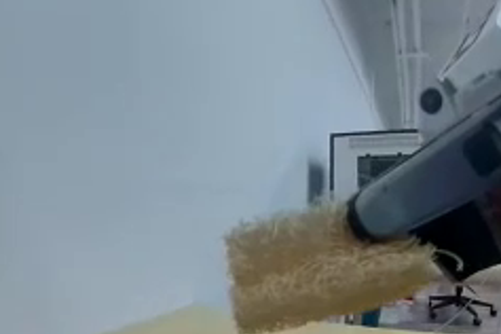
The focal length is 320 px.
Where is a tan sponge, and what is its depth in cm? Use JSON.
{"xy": [303, 269], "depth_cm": 13.4}
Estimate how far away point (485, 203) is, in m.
0.172
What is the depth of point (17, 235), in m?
0.337
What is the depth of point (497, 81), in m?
0.152
